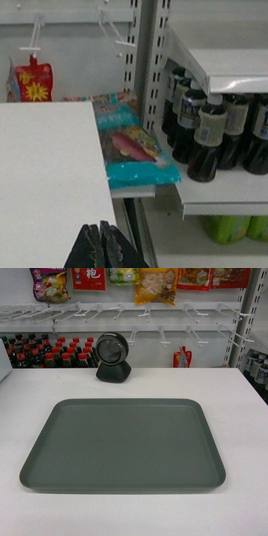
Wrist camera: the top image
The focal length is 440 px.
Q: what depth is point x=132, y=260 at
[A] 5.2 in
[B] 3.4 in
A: B
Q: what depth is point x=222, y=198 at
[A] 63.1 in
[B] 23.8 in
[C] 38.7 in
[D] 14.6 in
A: C
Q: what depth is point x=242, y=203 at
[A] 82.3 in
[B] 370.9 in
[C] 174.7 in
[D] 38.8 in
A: D
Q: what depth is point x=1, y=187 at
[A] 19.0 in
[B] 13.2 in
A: A
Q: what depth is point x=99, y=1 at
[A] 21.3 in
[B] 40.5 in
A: B
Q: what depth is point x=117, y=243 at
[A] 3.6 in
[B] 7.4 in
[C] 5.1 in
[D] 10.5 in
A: A
